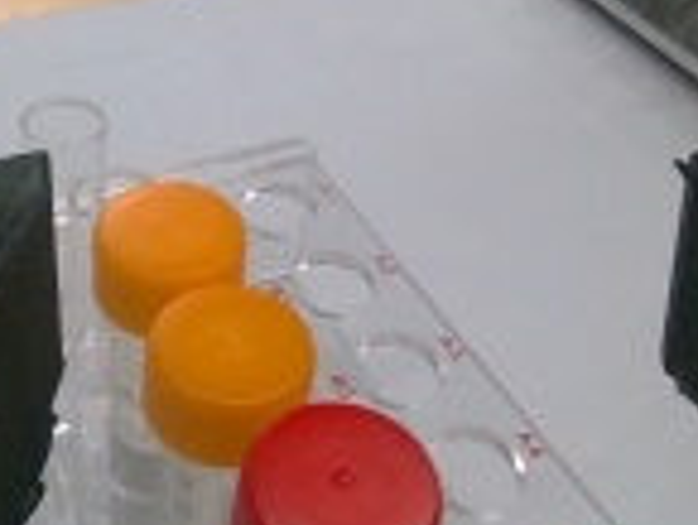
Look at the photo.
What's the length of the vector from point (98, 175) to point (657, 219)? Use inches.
8.9 inches
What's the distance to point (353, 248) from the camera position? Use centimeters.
21.6 centimeters
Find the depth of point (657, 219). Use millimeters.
350 millimeters
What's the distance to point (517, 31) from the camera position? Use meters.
0.426 meters
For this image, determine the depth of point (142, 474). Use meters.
0.160 meters
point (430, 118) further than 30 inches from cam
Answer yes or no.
no
